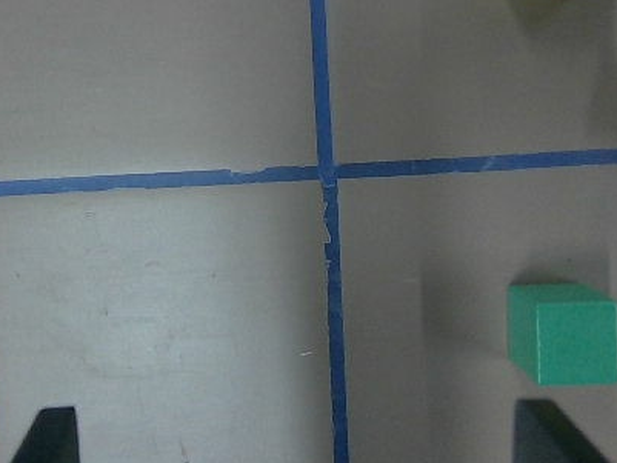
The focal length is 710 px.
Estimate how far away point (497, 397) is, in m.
0.469
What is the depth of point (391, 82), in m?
0.459
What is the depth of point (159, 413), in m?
0.478
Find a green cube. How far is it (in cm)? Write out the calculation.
Location: (563, 325)
Edge pixels: (562, 283), (565, 383)
Span in pixels = √((565 - 562)² + (383 - 283)²) = 100 px
Actual span ≈ 6.2 cm
Depth = focal length × actual span / span in pixels = 710 × 6.2 / 100 = 44.0 cm
